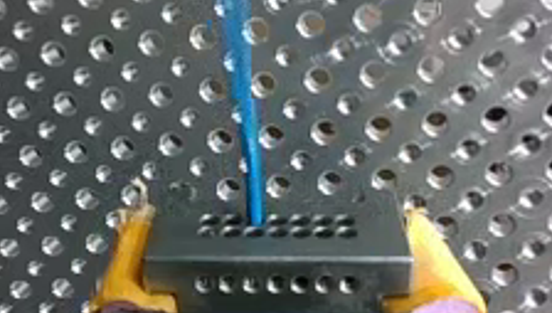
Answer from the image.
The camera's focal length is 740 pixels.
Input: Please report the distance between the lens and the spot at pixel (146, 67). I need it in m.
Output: That's 0.276 m.
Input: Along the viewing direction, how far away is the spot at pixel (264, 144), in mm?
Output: Approximately 278 mm.
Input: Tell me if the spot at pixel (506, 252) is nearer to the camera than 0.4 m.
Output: yep
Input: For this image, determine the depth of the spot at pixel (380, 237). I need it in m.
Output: Roughly 0.117 m.
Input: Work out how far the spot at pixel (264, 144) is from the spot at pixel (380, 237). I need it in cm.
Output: I'd say 16.3 cm.
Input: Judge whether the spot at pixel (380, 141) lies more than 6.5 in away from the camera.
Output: yep
